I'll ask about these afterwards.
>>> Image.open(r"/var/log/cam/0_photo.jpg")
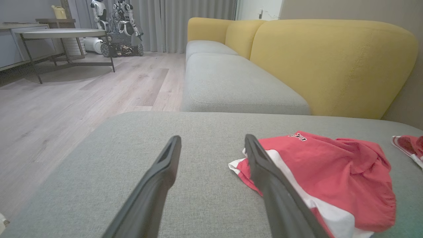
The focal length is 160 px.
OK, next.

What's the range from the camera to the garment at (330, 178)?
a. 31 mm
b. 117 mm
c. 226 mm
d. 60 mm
c
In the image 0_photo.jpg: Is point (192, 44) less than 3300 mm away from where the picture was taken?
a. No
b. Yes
b
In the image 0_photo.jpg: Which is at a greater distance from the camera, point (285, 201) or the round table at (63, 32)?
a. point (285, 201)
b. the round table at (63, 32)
b
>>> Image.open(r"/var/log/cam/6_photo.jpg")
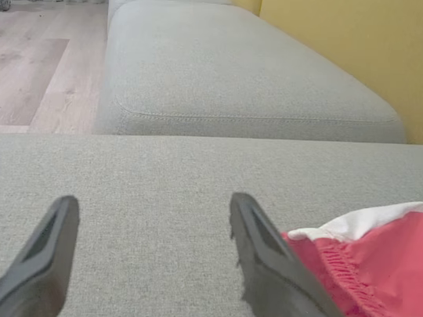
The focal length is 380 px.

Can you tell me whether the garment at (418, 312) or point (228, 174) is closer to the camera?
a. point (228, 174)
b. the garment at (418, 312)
b
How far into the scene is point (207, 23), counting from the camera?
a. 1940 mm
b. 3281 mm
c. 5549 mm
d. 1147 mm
d
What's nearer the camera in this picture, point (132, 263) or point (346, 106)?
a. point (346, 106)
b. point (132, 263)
b
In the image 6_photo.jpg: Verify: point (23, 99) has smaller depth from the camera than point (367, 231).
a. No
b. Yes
a
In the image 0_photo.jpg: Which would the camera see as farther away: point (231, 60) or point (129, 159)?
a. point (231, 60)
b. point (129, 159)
a
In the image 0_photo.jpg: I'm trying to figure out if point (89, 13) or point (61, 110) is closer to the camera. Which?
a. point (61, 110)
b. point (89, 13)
a
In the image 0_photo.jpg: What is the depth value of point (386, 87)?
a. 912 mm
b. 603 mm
b
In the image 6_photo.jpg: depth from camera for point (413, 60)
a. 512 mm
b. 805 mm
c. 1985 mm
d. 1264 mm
b
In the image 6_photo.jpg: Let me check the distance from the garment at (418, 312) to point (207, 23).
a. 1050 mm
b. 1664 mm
a
